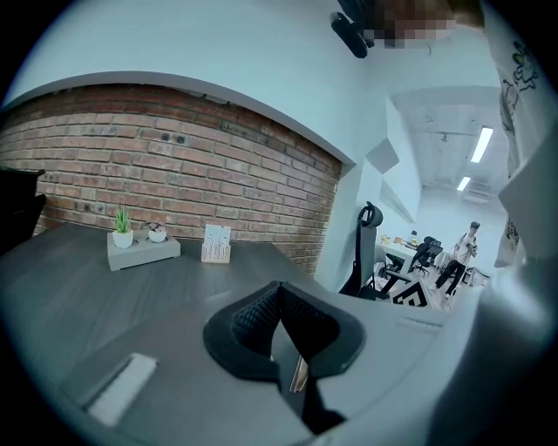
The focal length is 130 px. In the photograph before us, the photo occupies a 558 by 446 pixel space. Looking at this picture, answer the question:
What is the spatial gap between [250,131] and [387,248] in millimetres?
2001

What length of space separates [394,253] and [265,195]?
181.5 centimetres

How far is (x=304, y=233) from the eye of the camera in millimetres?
923

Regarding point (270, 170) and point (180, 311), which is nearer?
point (180, 311)

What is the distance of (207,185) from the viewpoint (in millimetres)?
545

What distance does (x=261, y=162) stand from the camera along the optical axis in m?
0.64

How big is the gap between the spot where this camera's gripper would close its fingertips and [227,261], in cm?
42.0

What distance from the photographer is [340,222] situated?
94.8 centimetres

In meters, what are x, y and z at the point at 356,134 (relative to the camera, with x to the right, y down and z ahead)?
(0.552, -0.639, 0.790)

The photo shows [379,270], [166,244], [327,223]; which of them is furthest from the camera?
[379,270]

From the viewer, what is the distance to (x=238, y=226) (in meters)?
0.67

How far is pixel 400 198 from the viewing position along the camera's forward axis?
1679 mm

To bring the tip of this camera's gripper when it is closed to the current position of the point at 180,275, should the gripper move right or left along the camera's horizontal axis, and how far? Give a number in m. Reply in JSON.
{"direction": "left", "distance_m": 0.300}

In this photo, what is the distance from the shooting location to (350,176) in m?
0.89

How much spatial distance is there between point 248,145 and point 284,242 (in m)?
0.60

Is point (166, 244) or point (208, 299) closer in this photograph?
point (208, 299)

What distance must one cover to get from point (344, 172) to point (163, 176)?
1130 mm

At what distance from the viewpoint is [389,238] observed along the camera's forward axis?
1.71m

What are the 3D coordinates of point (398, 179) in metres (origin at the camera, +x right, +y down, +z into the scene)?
(1.682, -0.606, 1.465)

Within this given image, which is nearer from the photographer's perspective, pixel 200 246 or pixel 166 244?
pixel 166 244

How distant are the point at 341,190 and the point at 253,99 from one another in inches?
32.85

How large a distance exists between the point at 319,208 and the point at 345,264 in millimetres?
491

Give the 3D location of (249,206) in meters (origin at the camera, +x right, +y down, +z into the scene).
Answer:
(-0.163, -0.075, 0.675)

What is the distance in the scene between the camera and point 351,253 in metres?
0.95

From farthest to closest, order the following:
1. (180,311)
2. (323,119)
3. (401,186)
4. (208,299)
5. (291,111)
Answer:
(401,186) → (323,119) → (291,111) → (208,299) → (180,311)

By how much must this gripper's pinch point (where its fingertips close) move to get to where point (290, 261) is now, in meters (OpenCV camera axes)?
(0.038, 0.136, 0.488)

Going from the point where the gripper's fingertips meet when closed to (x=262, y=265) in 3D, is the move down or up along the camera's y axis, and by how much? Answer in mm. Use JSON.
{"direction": "down", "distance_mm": 124}
